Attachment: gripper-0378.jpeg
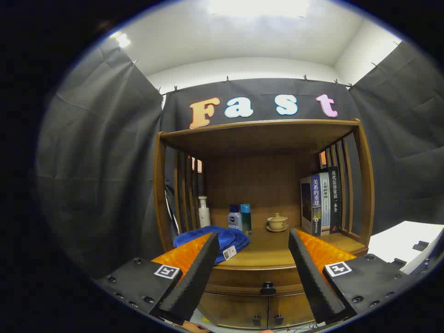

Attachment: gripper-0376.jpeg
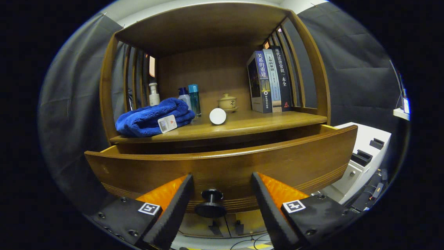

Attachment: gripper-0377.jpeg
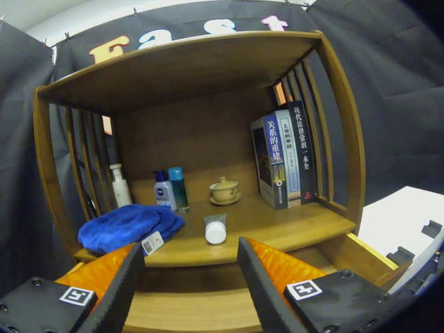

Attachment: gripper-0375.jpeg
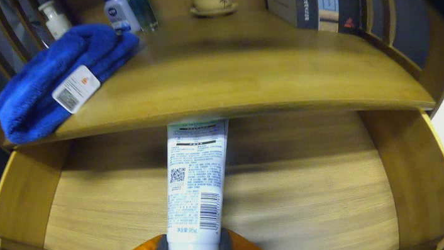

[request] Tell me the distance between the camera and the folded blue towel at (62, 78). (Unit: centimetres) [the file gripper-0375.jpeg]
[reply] 15.6 cm.
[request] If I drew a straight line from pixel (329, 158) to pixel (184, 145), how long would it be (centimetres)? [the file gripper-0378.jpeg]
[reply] 54.7 cm.
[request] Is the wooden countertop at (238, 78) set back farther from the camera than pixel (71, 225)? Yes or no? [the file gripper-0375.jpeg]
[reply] No.
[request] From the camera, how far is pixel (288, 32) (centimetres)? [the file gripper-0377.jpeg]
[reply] 26.5 cm.
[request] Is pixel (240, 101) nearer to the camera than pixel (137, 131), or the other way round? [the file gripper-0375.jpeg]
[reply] Pixel (240, 101).
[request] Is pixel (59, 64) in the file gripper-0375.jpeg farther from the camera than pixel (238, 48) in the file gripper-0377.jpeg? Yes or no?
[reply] No.
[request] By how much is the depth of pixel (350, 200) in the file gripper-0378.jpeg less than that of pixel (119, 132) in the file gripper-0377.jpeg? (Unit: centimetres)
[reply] 29.5 cm.
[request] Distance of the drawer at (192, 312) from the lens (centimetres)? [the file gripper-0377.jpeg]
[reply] 27.3 cm.
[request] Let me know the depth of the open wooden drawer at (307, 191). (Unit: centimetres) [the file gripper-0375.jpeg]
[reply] 21.4 cm.
